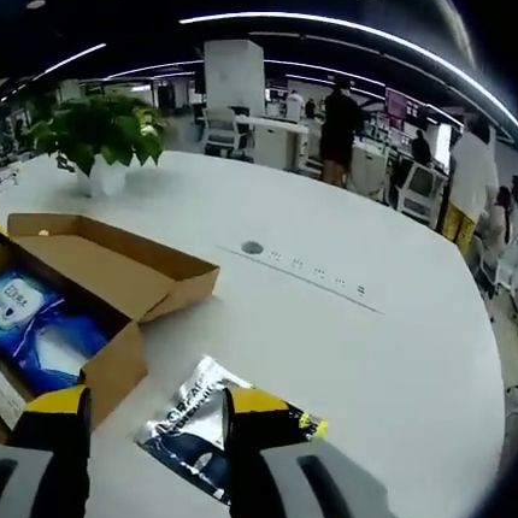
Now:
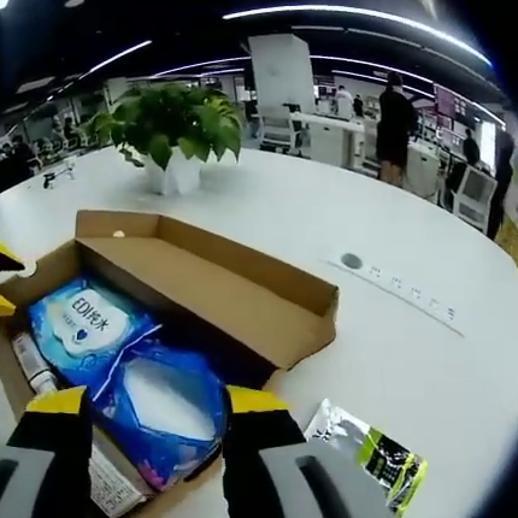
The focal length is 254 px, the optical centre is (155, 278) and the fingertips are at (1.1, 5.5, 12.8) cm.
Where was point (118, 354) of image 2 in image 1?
[31, 322]
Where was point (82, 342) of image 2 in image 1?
[9, 318]
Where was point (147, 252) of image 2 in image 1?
[62, 246]
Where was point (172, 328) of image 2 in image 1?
[70, 300]
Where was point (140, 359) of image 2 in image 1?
[47, 325]
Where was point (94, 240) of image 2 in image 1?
[22, 238]
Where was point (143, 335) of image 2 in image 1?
[49, 306]
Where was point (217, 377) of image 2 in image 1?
[96, 332]
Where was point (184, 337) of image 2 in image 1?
[78, 306]
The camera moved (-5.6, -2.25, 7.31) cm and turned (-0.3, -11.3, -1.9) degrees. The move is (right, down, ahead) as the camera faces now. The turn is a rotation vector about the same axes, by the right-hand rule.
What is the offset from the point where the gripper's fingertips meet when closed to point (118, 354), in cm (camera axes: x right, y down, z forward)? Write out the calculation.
Match in image 1: (31, 322)
Lens distortion: large, but it has little effect on this depth
Without the rotation = (31, 322) rotated by (0.3, 11.3, 1.9) degrees = (87, 314)
Disparity in y = 314 - 354 = -40 px
Pixels from centre = 314 - 278 = 36 px
Depth = (focal length * move down - pixels from centre * move ahead) / disparity = (254 * (-2.25) - 36 * 7.31) / (-40) = (-571.5 - 263.16) / (-40) = -834.66 / (-40) = 20.9 cm
Right of the camera ≈ -3.1 cm
Down from the camera ≈ 6.5 cm
Offset = (right, down, depth) - fingertips = (-3.1, 6.5, 20.9) - (1.1, 5.5, 12.8) = (-4.2, 1.0, 8.1) cm
Would closing now pinch that exact spot? no
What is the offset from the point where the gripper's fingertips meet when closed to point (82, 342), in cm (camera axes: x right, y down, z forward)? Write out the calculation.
Match in image 1: (9, 318)
Lens distortion: large, but it has little effect on this depth
Without the rotation = (9, 318) rotated by (0.3, 11.3, 1.9) degrees = (69, 310)
Disparity in y = 310 - 342 = -32 px
Pixels from centre = 310 - 278 = 32 px
Depth = (focal length * move down - pixels from centre * move ahead) / disparity = (254 * (-2.25) - 32 * 7.31) / (-32) = (-571.5 - 233.92) / (-32) = -805.42 / (-32) = 25.2 cm
Right of the camera ≈ -7.6 cm
Down from the camera ≈ 6.7 cm
Offset = (right, down, depth) - fingertips = (-7.6, 6.7, 25.2) - (1.1, 5.5, 12.8) = (-8.7, 1.2, 12.4) cm
Would closing now pinch that exact spot? no
